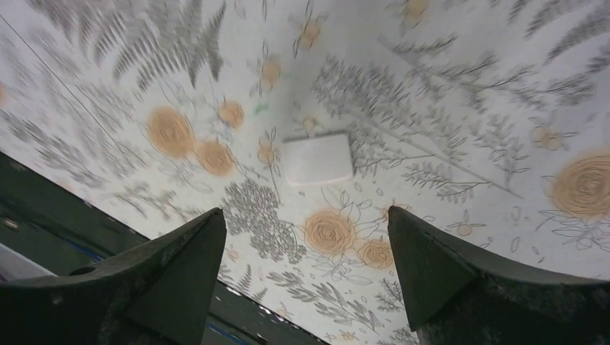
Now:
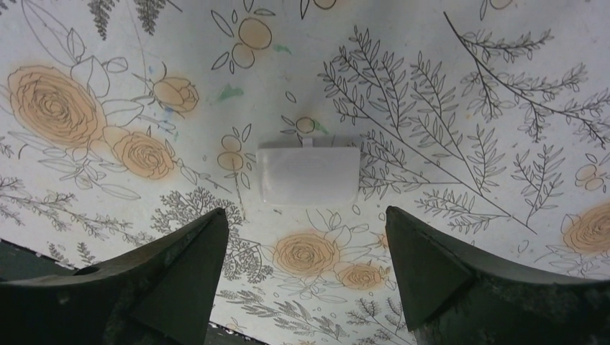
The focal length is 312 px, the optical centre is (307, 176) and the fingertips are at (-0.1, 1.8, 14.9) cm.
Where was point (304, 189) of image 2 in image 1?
[316, 172]
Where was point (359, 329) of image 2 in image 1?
[391, 317]
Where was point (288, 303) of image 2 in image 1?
[324, 285]
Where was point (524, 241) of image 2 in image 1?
[514, 208]
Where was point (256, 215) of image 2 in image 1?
[287, 198]
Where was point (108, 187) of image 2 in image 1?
[194, 184]
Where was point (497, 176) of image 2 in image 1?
[461, 146]
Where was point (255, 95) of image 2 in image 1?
[275, 107]
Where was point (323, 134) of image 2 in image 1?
[321, 128]
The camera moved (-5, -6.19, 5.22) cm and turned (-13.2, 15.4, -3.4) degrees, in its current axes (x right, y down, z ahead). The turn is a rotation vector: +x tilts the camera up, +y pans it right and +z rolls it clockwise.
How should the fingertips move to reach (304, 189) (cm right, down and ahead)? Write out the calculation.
In image 1: (316, 172)
Lens distortion: small
Without the rotation = (316, 172) rotated by (13.2, -15.4, 3.4) degrees = (232, 95)
Shift in y = 95 − 189 = -94 px
Pixels from centre = 95 − 176 = -81 px
Depth = (focal length × move down − pixels from centre × move ahead) ÷ shift = (312 × (-6.19) − (-81) × 5.22) ÷ (-94) = (-1931.28 − (-422.82)) ÷ (-94) = -1508.46 ÷ (-94) = 16.0 cm
Right of the camera = (x − centre x) × depth ÷ focal length = (304 − 307) × 16.0 ÷ 312 = -0.2 cm
Down from the camera = (y − centre y) × depth ÷ focal length = (189 − 176) × 16.0 ÷ 312 = 0.7 cm
Offset = (right, down, depth) − fingertips = (-0.2, 0.7, 16.0) − (-0.1, 1.8, 14.9) = (-0.1, -1.1, 1.1) cm
Between the fingers? no
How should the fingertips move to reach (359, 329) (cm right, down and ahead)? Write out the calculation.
In image 1: (391, 317)
Lens distortion: small
Without the rotation = (391, 317) rotated by (13.2, -15.4, 3.4) degrees = (297, 236)
Shift in y = 236 − 329 = -93 px
Pixels from centre = 236 − 176 = 60 px
Depth = (focal length × move down − pixels from centre × move ahead) ÷ shift = (312 × (-6.19) − 60 × 5.22) ÷ (-93) = (-1931.28 − 313.2) ÷ (-93) = -2244.48 ÷ (-93) = 24.1 cm
Right of the camera ≈ 4.0 cm
Down from the camera ≈ 12.0 cm
Offset = (right, down, depth) − fingertips = (4.0, 12.0, 24.1) − (-0.1, 1.8, 14.9) = (4.1, 10.2, 9.2) cm
Between the fingers? no
